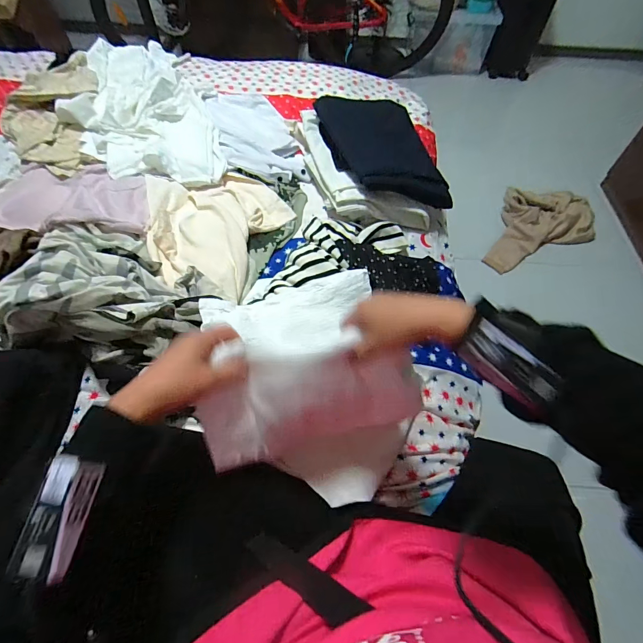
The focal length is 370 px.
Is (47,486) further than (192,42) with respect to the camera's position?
No

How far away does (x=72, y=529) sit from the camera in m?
0.245

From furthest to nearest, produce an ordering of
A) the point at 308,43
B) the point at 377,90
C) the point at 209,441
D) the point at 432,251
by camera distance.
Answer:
the point at 308,43, the point at 377,90, the point at 432,251, the point at 209,441

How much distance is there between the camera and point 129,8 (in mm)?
1918

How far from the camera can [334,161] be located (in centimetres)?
77.4

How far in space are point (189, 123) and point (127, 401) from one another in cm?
79.0

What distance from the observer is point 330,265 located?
1.944ft

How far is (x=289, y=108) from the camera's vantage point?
97.2 cm

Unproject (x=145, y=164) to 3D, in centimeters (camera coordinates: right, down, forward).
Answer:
(-37.8, -34.0, 78.3)

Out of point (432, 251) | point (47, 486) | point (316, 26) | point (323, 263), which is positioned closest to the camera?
point (47, 486)

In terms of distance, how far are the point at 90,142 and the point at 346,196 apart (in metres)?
0.631

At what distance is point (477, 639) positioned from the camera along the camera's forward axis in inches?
9.13

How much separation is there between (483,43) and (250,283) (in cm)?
254.8

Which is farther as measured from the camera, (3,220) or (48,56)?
(48,56)

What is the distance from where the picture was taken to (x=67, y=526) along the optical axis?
0.794 feet

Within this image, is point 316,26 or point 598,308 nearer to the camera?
point 598,308

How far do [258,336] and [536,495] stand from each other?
20.38 inches

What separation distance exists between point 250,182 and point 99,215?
0.998ft

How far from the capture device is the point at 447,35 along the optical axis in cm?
216.6

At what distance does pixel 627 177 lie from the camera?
162.2cm

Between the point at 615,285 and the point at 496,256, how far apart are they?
0.647m

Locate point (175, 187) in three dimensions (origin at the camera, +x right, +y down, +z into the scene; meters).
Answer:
(-0.307, -0.283, 0.768)

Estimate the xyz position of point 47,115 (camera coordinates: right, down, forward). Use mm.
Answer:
(-683, -515, 901)
